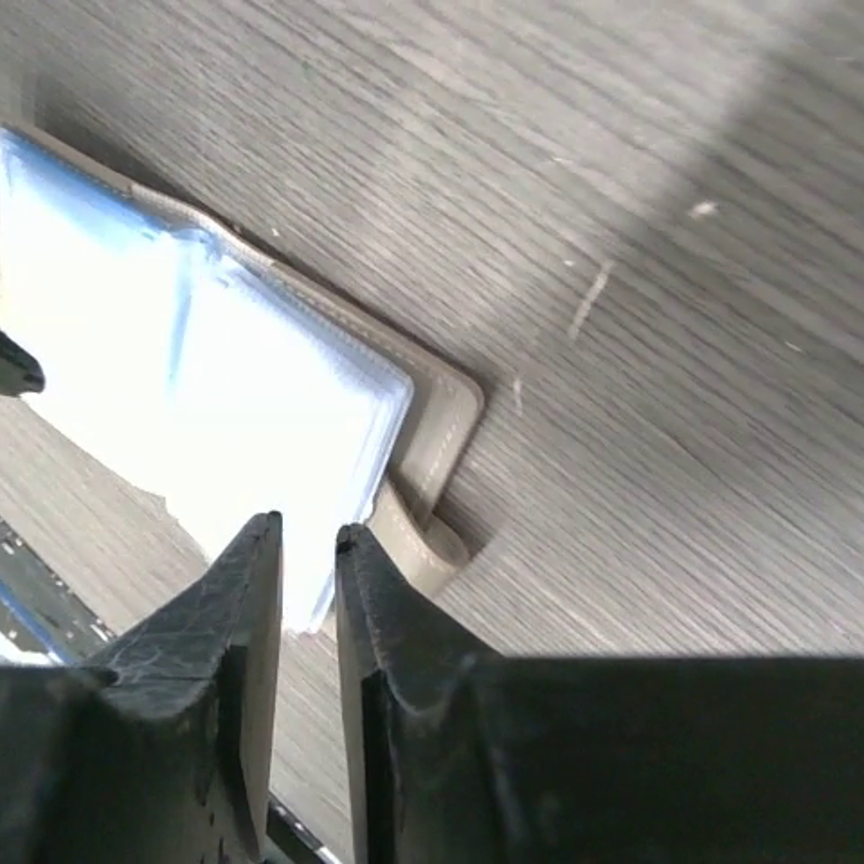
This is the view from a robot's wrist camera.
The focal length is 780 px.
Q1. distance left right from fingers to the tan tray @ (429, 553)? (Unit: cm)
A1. right by 2.8

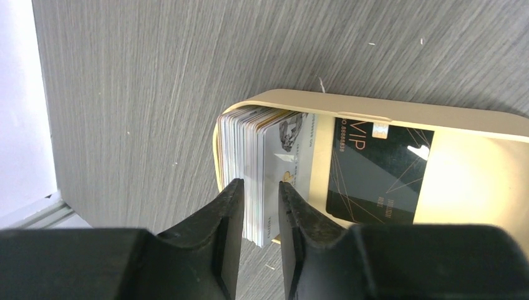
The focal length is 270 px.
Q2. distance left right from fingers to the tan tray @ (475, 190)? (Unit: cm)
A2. right by 12.2

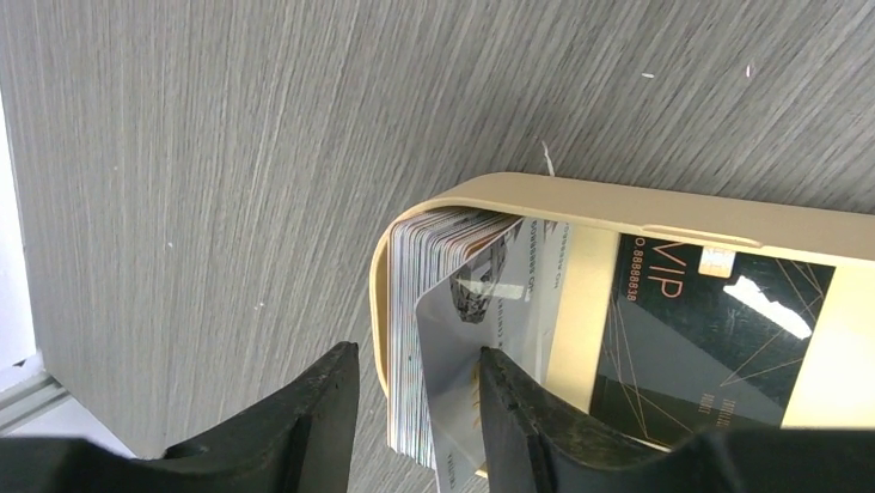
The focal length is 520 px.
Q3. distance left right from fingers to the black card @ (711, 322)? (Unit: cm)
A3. right by 9.2

